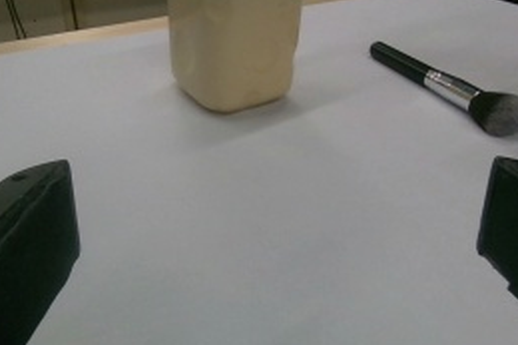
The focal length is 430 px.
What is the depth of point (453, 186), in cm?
26.9
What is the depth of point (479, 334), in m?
0.185
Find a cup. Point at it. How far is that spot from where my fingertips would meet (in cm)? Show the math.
Where the fingertips would meet: pixel (272, 176), depth ≈ 11.4 cm
Cup: pixel (236, 22), depth ≈ 28.5 cm
Forward = object depth - fingertip depth = 28.5 - 11.4 = 17.1 cm
Right of the fingertips ≈ -0.9 cm
Down from the fingertips ≈ -8.9 cm
Straight-line distance = sqrt(forward^2 + right^2 + down^2) = sqrt(17.1^2 + (-0.9)^2 + (-8.9)^2) = 19.3 cm
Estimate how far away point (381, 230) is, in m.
0.235
